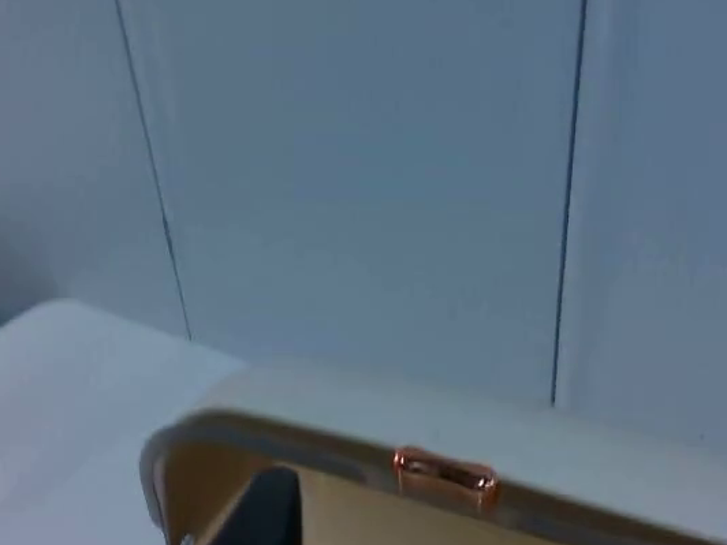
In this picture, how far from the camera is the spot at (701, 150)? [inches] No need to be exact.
Around 20 inches.
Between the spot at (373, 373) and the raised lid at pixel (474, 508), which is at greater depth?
The spot at (373, 373).
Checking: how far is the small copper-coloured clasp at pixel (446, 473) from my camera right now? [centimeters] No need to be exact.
Around 36 centimeters.
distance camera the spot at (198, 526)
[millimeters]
Around 466 millimeters.
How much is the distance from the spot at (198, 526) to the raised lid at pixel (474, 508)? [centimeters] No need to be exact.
Around 18 centimeters.
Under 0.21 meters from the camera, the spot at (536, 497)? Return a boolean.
False
